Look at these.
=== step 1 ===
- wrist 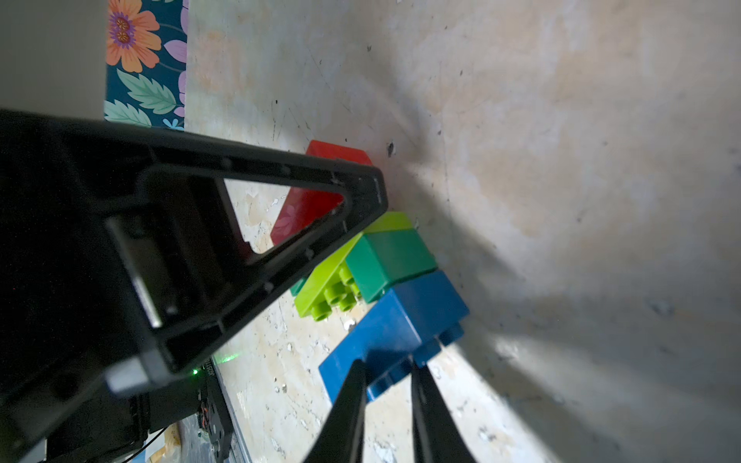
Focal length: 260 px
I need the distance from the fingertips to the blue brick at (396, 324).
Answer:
2.6 cm
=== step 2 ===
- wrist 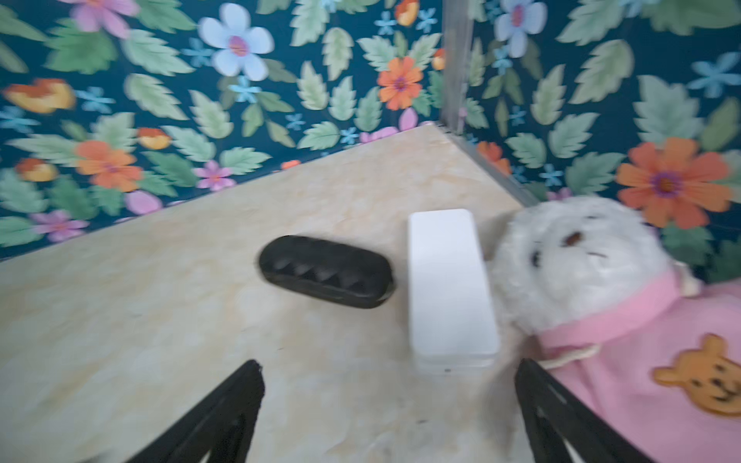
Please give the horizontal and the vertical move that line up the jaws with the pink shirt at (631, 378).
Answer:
15.2 cm right and 6.3 cm down
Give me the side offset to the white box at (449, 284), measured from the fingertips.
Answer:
5.7 cm right
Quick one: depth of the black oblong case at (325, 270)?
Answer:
27.0 cm
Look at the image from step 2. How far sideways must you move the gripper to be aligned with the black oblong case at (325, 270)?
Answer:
6.1 cm left
